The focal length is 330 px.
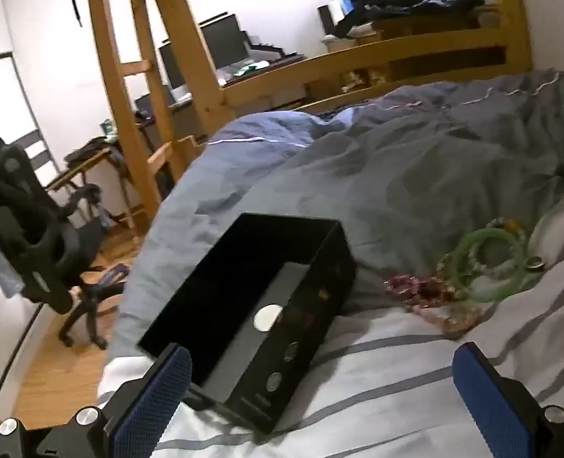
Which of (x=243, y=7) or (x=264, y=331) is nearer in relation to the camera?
(x=264, y=331)

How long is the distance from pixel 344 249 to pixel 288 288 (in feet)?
0.250

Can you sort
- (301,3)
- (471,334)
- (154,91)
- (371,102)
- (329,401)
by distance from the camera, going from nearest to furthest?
(329,401), (471,334), (371,102), (154,91), (301,3)

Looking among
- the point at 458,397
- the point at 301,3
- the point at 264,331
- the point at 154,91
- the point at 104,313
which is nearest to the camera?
the point at 458,397

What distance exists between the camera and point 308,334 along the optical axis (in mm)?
246

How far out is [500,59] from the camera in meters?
0.893

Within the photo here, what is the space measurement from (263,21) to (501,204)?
6.760ft

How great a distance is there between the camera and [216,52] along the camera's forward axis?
1792mm

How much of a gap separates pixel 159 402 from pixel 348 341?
191 millimetres

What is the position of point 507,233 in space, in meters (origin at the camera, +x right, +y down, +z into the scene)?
(0.216, 0.000, 0.263)

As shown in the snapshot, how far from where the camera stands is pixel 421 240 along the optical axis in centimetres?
31.8

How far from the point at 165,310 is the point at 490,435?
259 millimetres

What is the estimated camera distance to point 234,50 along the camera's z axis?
178.5cm

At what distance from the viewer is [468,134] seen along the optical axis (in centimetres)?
38.0

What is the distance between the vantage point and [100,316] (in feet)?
5.015

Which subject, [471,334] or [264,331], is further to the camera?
[264,331]

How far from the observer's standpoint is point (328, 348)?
0.830ft

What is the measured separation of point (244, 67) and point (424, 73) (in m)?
1.180

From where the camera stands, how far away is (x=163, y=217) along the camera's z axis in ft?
1.637

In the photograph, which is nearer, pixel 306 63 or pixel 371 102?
pixel 371 102

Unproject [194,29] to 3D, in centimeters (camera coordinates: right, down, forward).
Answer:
(-27.8, -59.3, 82.5)

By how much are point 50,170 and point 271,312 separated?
8.915 ft

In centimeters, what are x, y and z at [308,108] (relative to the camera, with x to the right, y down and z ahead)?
(7.3, -37.6, 97.4)
